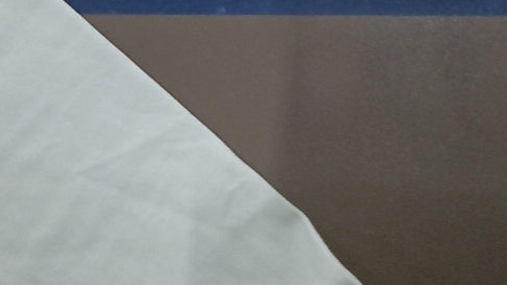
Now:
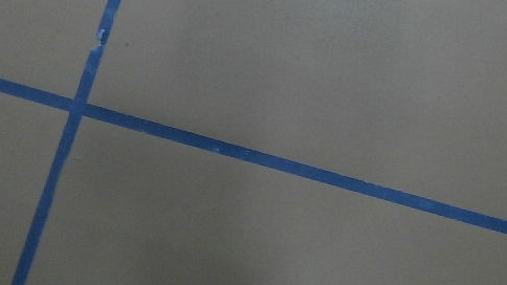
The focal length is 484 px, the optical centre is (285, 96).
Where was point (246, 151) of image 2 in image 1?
[269, 0]
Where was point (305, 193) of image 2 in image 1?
[381, 39]
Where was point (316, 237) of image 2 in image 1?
[420, 106]
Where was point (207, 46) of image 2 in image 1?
out of view
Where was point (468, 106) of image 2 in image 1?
out of view
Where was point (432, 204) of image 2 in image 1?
out of view
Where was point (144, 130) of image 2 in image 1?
[113, 11]
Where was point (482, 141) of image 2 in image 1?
out of view
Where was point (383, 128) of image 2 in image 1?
out of view
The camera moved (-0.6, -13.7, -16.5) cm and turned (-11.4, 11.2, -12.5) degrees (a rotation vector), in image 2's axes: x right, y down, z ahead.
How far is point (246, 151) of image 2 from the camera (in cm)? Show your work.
Match in image 1: (269, 0)
Lens distortion: small
Corrected for the turn = (269, 0) rotated by (11.4, -11.2, 12.5) degrees = (203, -121)
Parallax in y = -121 − 151 = -272 px
Pixels from centre = -121 − 96 = -217 px
Depth = (focal length × move down − pixels from centre × move ahead) / parallax = (484 × (-13.7) − (-217) × (-16.5)) / (-272) = (-6630.8 − 3580.5) / (-272) = -10211.3 / (-272) = 37.5 cm
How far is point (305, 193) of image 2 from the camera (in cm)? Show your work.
Match in image 1: (381, 39)
Lens distortion: small
Corrected for the turn = (381, 39) rotated by (11.4, -11.2, 12.5) degrees = (308, -47)
Parallax in y = -47 − 193 = -240 px
Pixels from centre = -47 − 96 = -143 px
Depth = (focal length × move down − pixels from centre × move ahead) / parallax = (484 × (-13.7) − (-143) × (-16.5)) / (-240) = (-6630.8 − 2359.5) / (-240) = -8990.3 / (-240) = 37.5 cm
